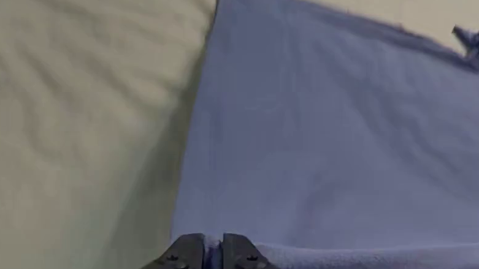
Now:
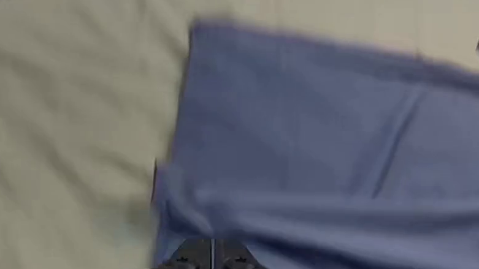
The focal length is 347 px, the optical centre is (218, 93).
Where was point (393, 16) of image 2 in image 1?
[381, 0]
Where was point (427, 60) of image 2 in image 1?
[409, 35]
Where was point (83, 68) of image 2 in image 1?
[126, 13]
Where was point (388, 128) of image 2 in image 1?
[376, 79]
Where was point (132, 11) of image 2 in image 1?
out of view
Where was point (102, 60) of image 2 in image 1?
[142, 9]
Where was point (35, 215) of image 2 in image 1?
[93, 119]
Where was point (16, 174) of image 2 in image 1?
[74, 88]
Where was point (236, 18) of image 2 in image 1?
out of view
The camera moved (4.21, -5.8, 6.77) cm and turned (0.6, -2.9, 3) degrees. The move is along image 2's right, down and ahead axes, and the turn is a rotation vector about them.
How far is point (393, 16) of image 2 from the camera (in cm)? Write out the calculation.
Match in image 1: (381, 0)
Lens distortion: too large to triangulate
Depth: about 47.0 cm
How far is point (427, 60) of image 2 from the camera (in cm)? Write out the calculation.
Match in image 1: (409, 35)
Lens distortion: too large to triangulate
Depth: about 40.2 cm
